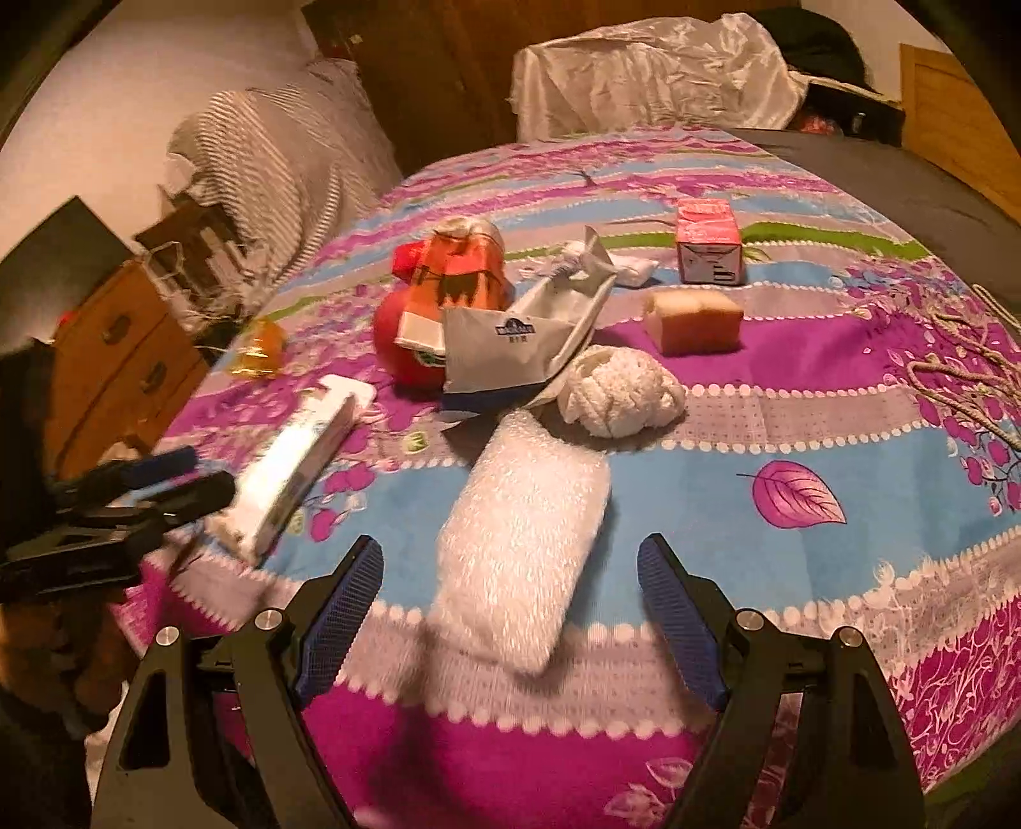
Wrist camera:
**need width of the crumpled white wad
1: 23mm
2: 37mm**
2

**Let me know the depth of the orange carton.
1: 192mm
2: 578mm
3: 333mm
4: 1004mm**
1

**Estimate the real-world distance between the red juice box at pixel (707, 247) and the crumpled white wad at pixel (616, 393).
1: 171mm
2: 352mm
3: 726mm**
1

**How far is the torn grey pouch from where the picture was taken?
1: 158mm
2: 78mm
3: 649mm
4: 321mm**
1

